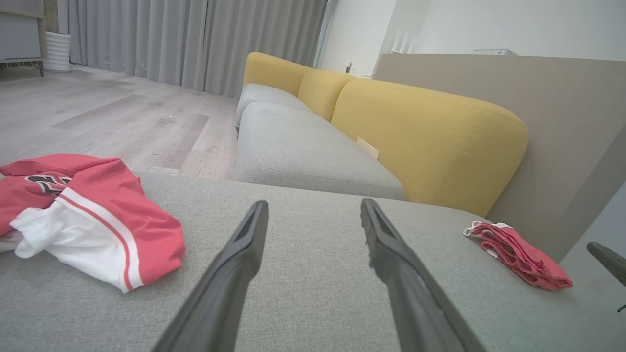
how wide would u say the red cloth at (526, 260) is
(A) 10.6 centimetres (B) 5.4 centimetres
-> (B)
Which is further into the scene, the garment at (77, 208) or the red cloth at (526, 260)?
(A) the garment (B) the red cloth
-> (B)
